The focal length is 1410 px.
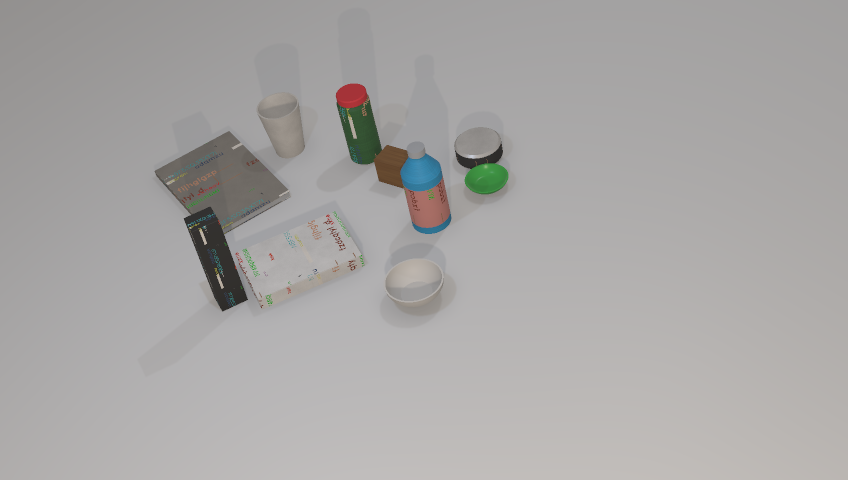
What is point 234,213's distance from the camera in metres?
2.536

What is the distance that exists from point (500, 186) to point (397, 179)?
0.611 feet

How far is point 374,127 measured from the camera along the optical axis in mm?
2551

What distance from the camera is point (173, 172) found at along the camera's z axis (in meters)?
2.650

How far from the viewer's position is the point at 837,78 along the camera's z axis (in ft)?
8.357

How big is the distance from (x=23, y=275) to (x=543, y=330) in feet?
3.144

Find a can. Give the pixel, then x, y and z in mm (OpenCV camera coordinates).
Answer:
(478,147), at (97, -165, 2521)

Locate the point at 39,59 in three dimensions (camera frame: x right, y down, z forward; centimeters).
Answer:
(-82.4, -38.7, 302.6)

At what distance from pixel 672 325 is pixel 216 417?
72.6cm

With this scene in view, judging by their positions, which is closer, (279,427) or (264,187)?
(279,427)

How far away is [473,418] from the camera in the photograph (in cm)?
212.6

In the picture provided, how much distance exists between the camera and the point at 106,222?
2598 millimetres

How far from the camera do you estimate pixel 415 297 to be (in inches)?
91.44

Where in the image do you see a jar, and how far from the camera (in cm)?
(358, 123), 252.0 cm

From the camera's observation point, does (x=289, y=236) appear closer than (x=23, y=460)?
No

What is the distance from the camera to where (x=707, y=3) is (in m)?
2.773

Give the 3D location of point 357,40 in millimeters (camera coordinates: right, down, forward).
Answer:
(-136, -407, 2881)

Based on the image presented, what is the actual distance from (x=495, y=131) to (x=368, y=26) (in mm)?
500

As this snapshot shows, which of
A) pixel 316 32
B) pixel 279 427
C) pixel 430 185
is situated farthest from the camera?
pixel 316 32
